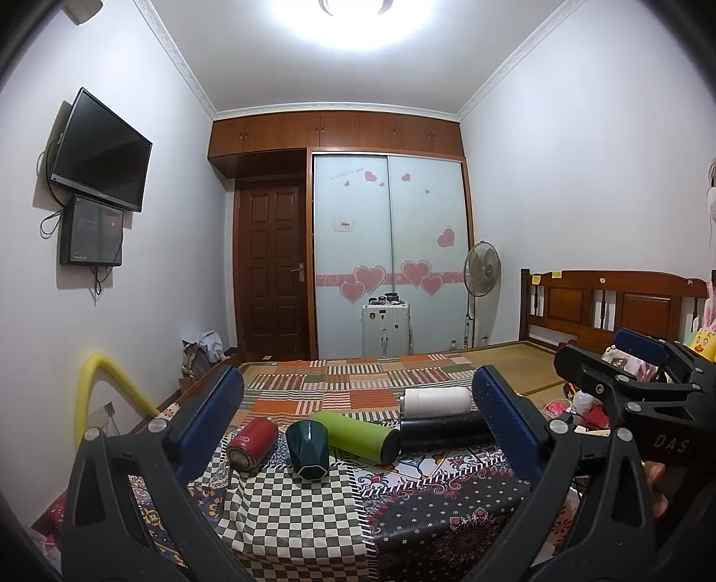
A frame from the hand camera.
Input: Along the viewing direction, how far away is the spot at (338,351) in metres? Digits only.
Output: 2.42
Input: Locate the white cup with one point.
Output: (436,399)
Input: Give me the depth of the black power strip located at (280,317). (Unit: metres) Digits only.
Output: not in view
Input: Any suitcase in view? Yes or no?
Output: yes
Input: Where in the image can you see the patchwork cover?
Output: (371,381)
